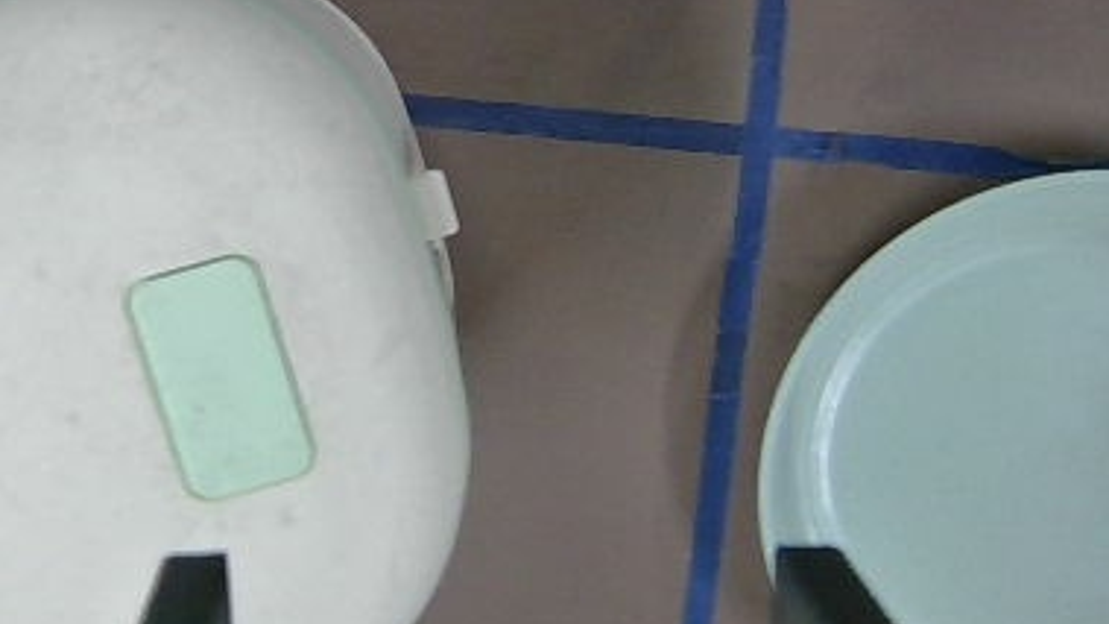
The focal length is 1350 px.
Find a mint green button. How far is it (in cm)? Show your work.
Pixel: (220, 370)
Edges: (187, 269), (255, 487)
Size in the image = √((255 − 187)² + (487 − 269)²) = 228 px
Real size ≈ 4.4 cm
Depth = focal length × real size / size in the image = 1350 × 4.4 / 228 = 26.1 cm
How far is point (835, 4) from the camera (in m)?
0.420
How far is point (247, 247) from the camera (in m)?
0.253
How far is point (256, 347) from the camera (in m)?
0.254
